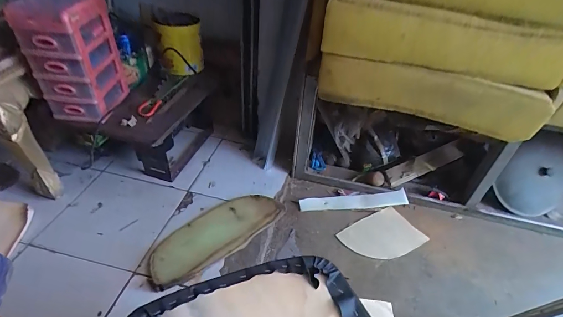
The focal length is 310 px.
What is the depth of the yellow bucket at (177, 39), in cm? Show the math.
Endpoints: (177, 11), (177, 75)
Actual size ~ 19.7 cm
Size in the image = 75 - 11 = 64 px
Depth = focal length * actual size / size in the image = 310 * 19.7 / 64 = 95.4 cm
